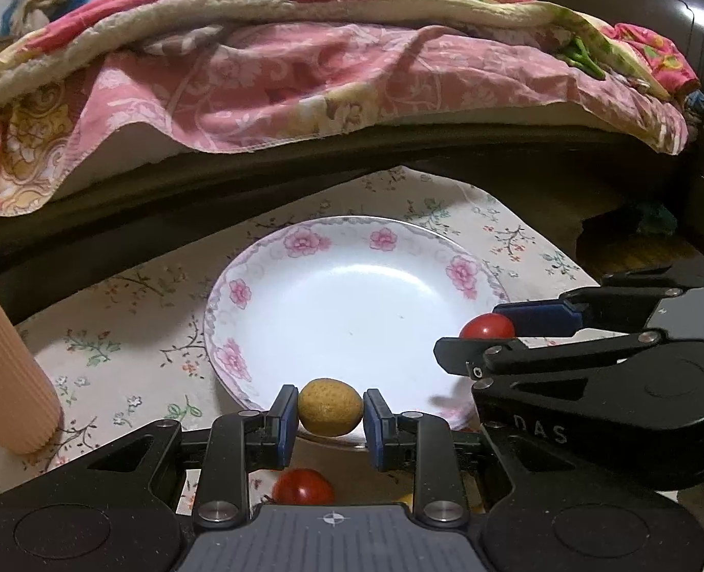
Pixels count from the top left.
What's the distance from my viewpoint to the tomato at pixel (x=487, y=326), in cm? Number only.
18.1
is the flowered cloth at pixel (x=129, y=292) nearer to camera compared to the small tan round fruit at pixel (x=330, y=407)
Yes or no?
no
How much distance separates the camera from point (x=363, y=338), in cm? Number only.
23.9
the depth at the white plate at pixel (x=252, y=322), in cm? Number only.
23.3
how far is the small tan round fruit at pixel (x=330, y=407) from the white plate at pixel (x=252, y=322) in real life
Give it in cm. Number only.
11.4
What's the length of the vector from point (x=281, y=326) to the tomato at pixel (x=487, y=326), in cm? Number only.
12.7
